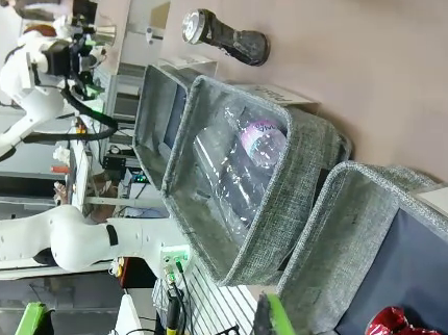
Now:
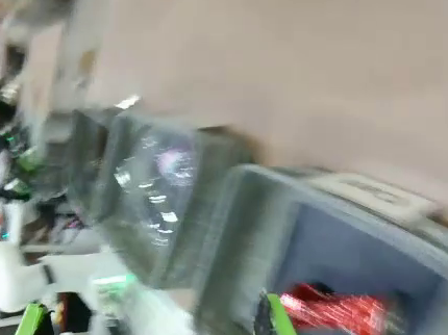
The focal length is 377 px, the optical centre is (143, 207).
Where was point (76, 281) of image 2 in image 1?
[140, 245]
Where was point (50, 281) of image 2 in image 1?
[114, 242]
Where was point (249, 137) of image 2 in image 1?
[345, 121]
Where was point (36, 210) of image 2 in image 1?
[104, 162]
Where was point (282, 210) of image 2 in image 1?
[379, 215]
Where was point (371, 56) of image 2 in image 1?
out of view
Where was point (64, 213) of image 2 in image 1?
[133, 167]
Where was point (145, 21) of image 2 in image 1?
out of view
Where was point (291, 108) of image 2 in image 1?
[397, 95]
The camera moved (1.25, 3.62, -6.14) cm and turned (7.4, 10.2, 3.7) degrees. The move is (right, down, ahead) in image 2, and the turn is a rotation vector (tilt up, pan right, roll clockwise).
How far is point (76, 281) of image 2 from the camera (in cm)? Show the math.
In image 1: (140, 245)
Lens distortion: small
Corrected for the turn = (140, 245) rotated by (-7.4, -10.2, -3.7) degrees = (75, 299)
Parallax in y = 299 - 281 = 18 px
Pixels from centre = 299 - 207 = 92 px
Depth = (focal length × move down - pixels from centre × move ahead) / parallax = (377 × 3.62 - 92 × (-6.14)) / 18 = (1364.74 - (-564.88)) / 18 = 1929.62 / 18 = 107.2 cm
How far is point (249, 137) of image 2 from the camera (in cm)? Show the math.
In image 1: (345, 121)
Lens distortion: too large to triangulate
Depth ≈ 50.3 cm
